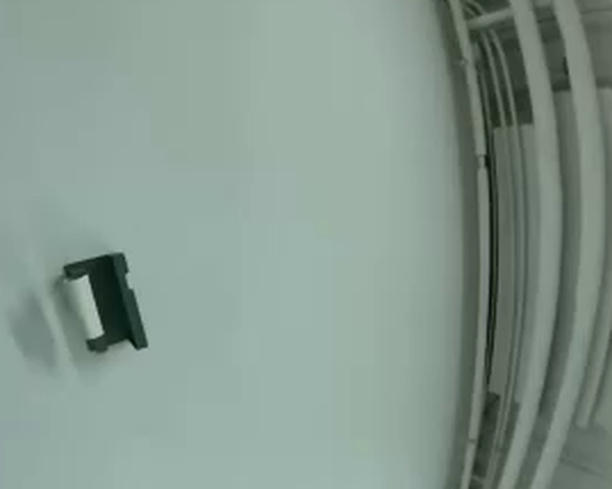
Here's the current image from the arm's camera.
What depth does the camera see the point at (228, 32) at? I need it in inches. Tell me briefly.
The camera sees the point at (228, 32) at a depth of 29.7 inches.
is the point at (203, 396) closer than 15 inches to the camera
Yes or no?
no
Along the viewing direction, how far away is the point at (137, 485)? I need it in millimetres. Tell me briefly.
The distance between the lens and the point at (137, 485) is 539 millimetres.
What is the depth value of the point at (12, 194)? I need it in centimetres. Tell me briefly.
The depth of the point at (12, 194) is 46.1 centimetres.
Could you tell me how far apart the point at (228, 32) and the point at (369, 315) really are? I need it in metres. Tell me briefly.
The point at (228, 32) and the point at (369, 315) are 0.826 metres apart.
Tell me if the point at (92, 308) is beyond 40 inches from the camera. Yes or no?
no
